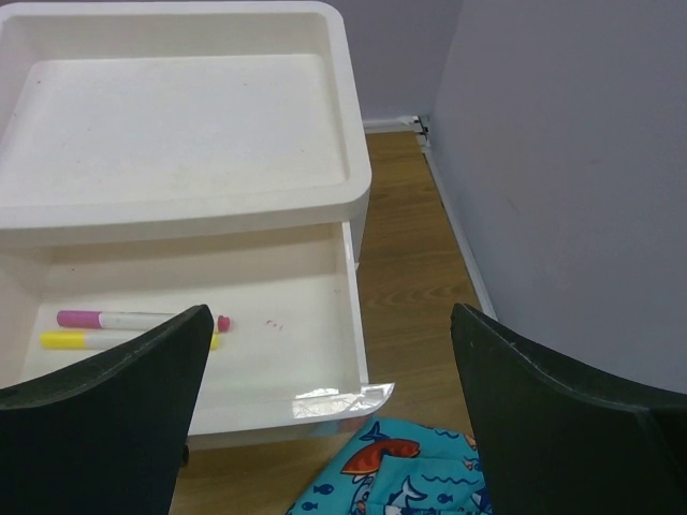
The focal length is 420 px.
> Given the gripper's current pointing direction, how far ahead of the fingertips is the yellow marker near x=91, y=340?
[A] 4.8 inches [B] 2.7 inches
[B]
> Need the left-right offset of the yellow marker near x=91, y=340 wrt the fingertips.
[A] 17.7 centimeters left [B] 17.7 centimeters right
[A]
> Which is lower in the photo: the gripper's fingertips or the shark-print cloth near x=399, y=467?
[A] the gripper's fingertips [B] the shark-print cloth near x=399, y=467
[B]
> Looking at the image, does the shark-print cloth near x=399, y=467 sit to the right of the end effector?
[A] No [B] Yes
[B]
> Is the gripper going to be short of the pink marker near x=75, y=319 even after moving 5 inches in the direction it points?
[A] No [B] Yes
[A]
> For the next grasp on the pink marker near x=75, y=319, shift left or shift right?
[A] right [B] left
[B]
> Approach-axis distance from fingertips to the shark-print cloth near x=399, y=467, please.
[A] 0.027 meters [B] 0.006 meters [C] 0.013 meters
[A]
